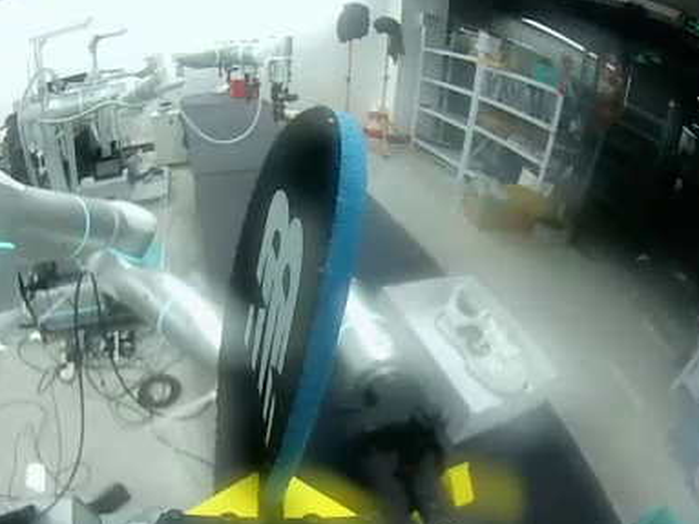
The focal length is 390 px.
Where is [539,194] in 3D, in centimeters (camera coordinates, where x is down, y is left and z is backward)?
(-69.5, -179.7, -329.6)

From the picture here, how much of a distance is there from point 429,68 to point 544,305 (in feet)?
11.825

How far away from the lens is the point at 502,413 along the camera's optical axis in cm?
69.3

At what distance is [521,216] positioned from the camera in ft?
11.027

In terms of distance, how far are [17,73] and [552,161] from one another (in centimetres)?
581.7

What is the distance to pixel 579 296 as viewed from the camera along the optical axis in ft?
9.245

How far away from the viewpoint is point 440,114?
4.675 m

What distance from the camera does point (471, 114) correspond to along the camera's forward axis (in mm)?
4052

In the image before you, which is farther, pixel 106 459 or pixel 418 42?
pixel 418 42

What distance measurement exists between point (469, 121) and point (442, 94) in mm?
982

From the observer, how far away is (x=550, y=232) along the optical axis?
3.376 meters

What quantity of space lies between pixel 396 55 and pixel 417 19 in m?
0.679

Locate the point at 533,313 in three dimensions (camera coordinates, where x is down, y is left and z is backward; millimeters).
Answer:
(301, -1329, -2518)

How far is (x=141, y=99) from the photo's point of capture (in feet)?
4.191

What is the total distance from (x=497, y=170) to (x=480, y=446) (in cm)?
379.4

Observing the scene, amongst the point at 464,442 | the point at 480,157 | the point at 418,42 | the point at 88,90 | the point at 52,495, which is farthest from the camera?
the point at 418,42

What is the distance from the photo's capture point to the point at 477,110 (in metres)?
3.976

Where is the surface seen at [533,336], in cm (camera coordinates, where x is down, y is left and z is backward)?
(43.0, -123.7, -231.4)

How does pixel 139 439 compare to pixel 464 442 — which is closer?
pixel 464 442

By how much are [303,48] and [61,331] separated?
12.976 feet

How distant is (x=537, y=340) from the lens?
90.05 inches

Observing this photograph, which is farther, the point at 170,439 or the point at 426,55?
the point at 426,55

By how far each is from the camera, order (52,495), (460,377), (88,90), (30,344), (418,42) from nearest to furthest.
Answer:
(460,377)
(52,495)
(88,90)
(30,344)
(418,42)
